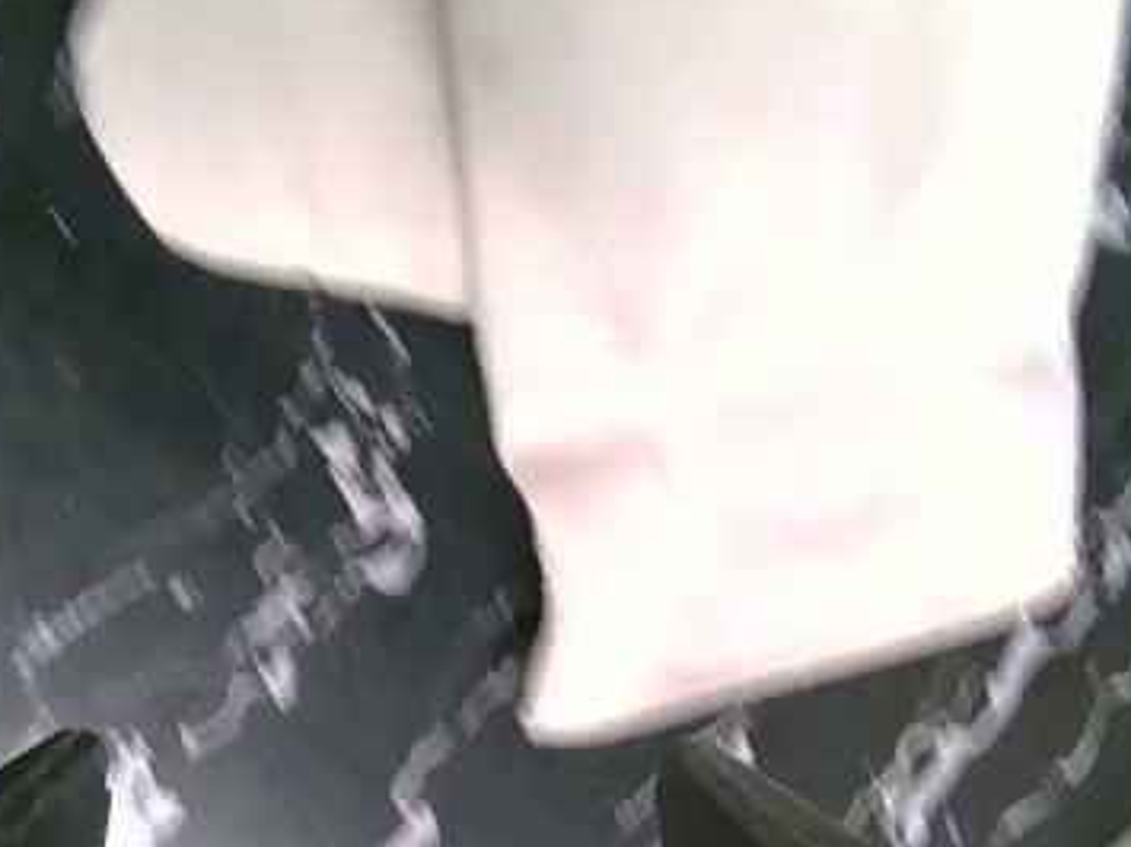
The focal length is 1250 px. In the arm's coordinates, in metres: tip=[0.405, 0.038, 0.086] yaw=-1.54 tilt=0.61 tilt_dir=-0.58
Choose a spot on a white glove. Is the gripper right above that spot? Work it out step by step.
White glove: pixel (724, 116)
Spot straight below the gripper: (224, 564)
Error right in the image ≈ 0.084 m
Error up in the image ≈ 0.072 m
Image right, in the arm's axes = (cos(yaw), sin(yaw)) = (cos(-1.54), sin(-1.54)) = (0.031, -1.000)
Image up, in the arm's axes = (-sin(yaw), cos(yaw)) = (1.000, 0.031)
Move = error right × image right + error up × image up = 0.084 × (0.031, -1.000) + 0.072 × (1.000, 0.031) = (0.075, -0.082) m
Target = tip + move = (0.405, 0.038) + (0.075, -0.082) = (0.480, -0.044) m
Distance to move = √(0.075² + (-0.082)²) = 0.111 m
Lined up (within 0.02 m)? 0.111 ≥ 0.02, so no
